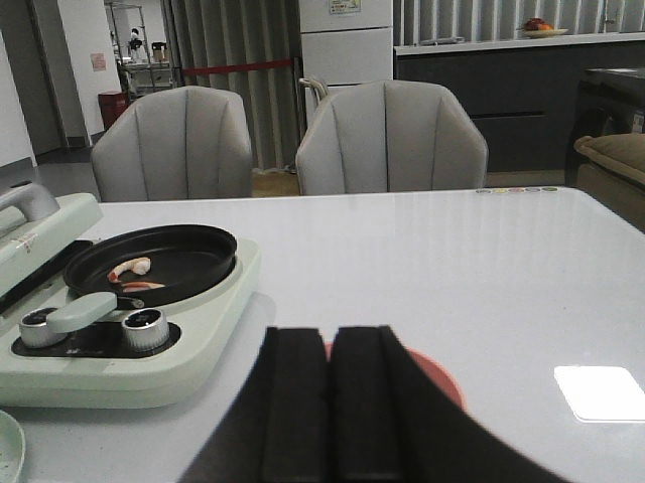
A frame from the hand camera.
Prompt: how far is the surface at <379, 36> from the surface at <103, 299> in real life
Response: about 292.1 centimeters

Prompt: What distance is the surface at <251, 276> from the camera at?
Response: about 51.3 centimeters

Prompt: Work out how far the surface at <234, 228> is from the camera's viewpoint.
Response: about 78.7 centimeters

